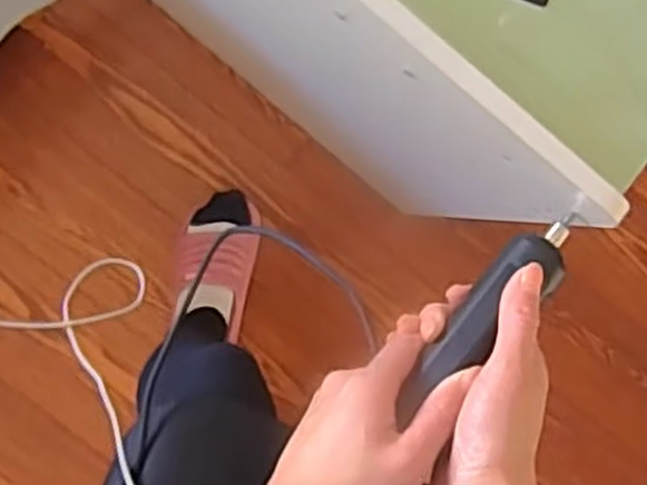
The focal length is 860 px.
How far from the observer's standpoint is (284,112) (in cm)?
116.9

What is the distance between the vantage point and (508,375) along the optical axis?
15.56 inches

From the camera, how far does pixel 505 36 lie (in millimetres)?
444

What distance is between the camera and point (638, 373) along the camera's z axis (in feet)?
3.964

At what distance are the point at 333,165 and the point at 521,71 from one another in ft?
2.430

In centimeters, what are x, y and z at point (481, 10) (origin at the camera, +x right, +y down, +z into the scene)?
(8.6, -12.5, 44.4)

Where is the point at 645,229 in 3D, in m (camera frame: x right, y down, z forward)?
(0.463, -0.020, 1.182)

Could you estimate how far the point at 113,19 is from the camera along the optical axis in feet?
3.723

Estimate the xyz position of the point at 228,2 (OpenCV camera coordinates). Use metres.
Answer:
(-0.118, -0.319, 1.132)

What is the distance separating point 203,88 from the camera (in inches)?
45.45

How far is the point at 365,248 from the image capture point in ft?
3.871

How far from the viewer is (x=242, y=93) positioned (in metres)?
1.162

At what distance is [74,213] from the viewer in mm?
1160
